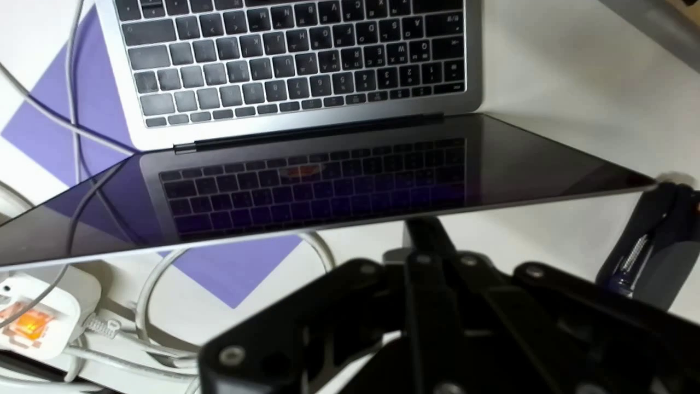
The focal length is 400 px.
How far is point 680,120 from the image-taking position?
1.238 feet

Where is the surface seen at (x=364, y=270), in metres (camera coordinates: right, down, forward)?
(0.004, 0.021, 0.119)

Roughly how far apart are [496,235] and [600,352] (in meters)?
0.31

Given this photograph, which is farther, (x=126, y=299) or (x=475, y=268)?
(x=126, y=299)

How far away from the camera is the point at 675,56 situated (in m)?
0.36

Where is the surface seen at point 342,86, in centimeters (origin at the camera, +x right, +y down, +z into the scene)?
(-0.8, -9.5, 34.1)

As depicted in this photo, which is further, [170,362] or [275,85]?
[170,362]

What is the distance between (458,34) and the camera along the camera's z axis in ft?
1.10

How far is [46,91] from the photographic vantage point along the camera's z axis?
13.36 inches

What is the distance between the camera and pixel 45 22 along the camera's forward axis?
0.32 metres

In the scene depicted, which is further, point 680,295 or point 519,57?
point 680,295

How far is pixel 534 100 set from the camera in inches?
14.35

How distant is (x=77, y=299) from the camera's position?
0.35 meters

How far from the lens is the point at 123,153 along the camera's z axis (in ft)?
1.16

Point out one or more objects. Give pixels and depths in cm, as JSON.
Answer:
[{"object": "keyboard", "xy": [296, 65], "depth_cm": 33.4}, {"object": "purple sheet", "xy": [235, 268], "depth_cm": 40.0}]

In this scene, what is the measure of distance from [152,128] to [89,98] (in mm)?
58

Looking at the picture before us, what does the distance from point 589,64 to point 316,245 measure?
29.8 cm

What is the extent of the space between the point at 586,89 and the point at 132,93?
39.6cm
